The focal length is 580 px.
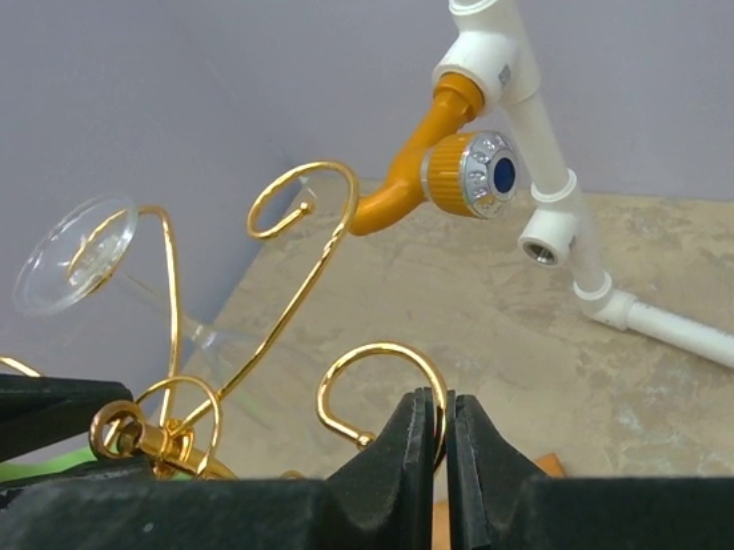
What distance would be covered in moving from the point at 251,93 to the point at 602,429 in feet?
1.933

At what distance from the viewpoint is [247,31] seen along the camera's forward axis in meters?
0.675

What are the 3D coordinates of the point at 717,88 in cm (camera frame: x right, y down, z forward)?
(28.4, -15.3, 43.6)

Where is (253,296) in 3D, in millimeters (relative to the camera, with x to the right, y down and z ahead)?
(-141, 28, 769)

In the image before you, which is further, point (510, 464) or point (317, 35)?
point (317, 35)

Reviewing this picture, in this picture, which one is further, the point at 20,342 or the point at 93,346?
the point at 93,346

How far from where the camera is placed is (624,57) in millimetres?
460

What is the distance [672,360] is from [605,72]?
0.255 m

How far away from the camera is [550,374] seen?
1.652 feet

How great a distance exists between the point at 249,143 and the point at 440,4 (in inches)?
14.88

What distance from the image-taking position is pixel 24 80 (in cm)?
61.6

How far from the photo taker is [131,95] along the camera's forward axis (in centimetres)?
69.2

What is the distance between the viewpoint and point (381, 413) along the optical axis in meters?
0.569

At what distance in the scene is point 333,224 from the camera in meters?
0.778

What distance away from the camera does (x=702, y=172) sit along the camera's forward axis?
1.663 ft

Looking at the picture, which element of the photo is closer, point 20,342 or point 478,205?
point 478,205

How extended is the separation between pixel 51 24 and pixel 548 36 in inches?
19.28
